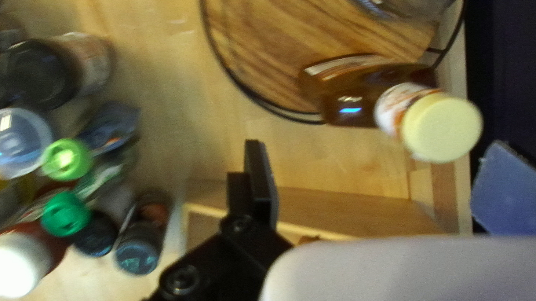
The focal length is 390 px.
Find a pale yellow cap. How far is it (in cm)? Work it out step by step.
Pixel: (441, 124)
Edge pixels: (432, 162), (449, 96)
Size in the image = sqrt((449 - 432)**2 + (162 - 96)**2) = 68 px
Real size ~ 3.5 cm
Depth = focal length * real size / size in the image = 390 * 3.5 / 68 = 20.1 cm
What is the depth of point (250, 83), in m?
0.389
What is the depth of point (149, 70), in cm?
41.1
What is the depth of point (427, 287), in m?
0.076
